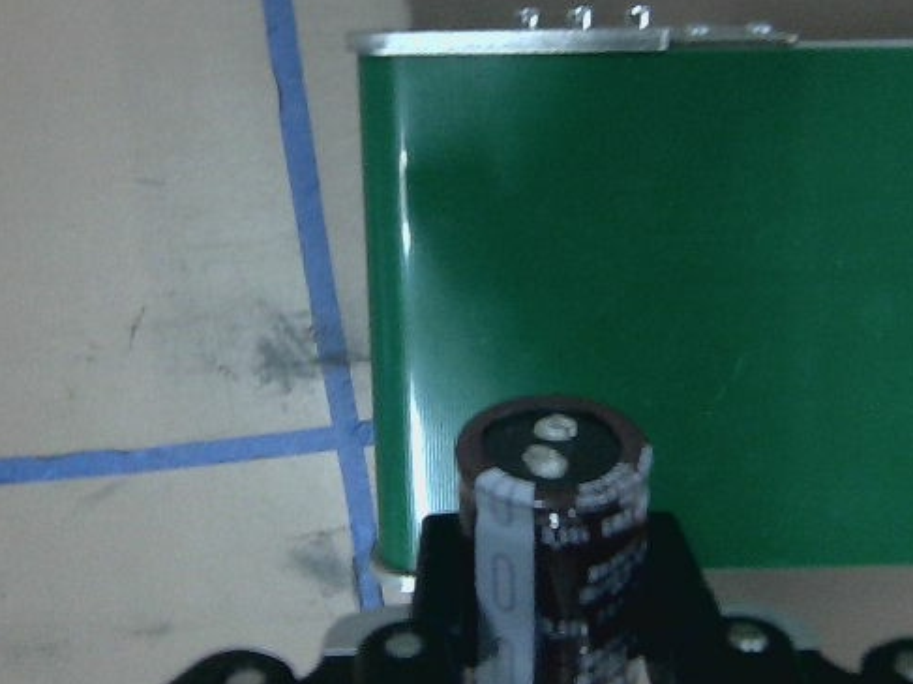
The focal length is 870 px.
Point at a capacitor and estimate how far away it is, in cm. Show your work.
Position in the image: (552, 467)
Opposite edges: (475, 550), (645, 550)
Size in the image = 645 - 475 = 170 px
Actual size: about 2.7 cm
Distance = focal length * actual size / size in the image = 870 * 2.7 / 170 = 13.8 cm
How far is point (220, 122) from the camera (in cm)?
29.1
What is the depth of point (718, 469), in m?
0.249
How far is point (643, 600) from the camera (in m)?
0.141
